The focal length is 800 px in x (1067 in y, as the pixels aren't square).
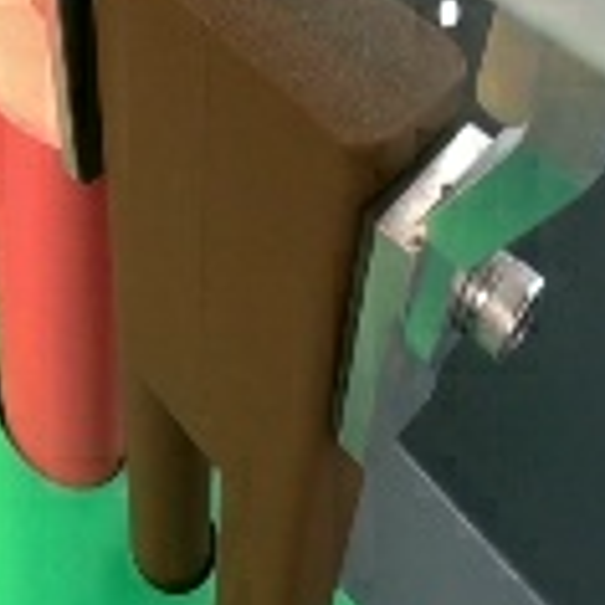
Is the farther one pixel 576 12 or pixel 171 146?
pixel 171 146

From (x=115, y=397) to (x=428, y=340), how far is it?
4.78 inches

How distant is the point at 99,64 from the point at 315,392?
0.187ft

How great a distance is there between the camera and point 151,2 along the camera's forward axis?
12.4 cm

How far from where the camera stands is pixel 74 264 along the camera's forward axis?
0.182 metres

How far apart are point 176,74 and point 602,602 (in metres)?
0.237

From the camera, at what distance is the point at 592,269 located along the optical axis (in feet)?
0.895

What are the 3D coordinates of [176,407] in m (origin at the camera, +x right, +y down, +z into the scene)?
(-0.026, 0.017, 0.166)

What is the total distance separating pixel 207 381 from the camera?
0.499 feet

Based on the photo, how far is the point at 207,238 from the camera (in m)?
0.135

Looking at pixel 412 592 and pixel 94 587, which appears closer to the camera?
pixel 94 587

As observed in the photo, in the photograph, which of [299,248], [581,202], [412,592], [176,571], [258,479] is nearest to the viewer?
[299,248]

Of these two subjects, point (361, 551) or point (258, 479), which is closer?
point (258, 479)

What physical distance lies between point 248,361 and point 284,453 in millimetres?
14

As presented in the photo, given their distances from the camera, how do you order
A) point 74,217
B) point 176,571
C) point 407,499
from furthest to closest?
1. point 407,499
2. point 176,571
3. point 74,217

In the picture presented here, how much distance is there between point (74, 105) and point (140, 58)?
1.18 inches

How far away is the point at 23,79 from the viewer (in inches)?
6.63

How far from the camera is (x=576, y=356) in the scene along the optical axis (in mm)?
282

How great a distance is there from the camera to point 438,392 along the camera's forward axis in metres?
0.316

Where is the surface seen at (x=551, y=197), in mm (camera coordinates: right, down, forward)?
(31, -10, 106)

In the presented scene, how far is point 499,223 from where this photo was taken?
0.108m

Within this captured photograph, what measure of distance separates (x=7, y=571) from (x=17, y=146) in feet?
0.326

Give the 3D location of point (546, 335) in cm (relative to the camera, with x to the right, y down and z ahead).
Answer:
(8.2, 0.9, 28.6)
